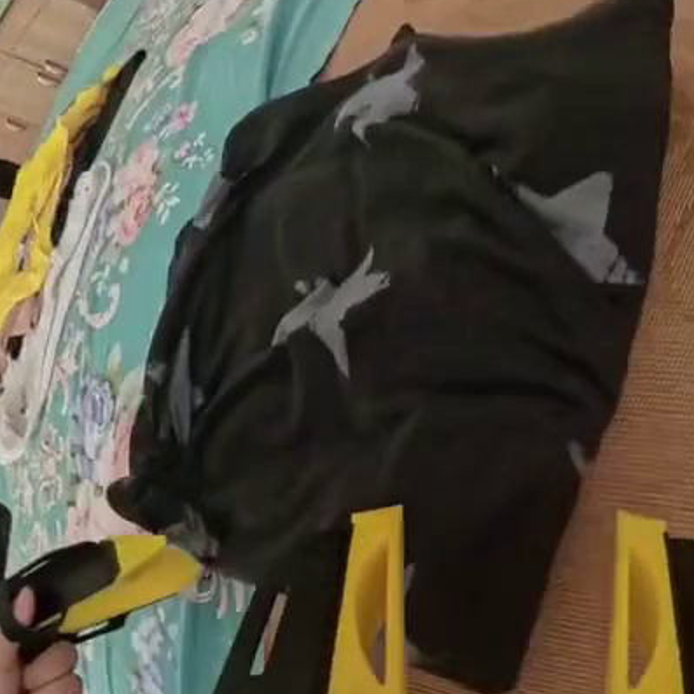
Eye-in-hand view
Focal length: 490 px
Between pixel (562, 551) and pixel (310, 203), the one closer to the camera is pixel (562, 551).
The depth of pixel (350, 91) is 32.0 centimetres.
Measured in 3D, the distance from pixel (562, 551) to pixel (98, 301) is 53.5 centimetres.
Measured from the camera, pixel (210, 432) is 30.2 centimetres away.
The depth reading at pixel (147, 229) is 50.4 centimetres.
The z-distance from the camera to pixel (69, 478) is 52.1 centimetres.
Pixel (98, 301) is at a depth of 54.3 centimetres.
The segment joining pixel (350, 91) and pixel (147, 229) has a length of 27.2 centimetres.
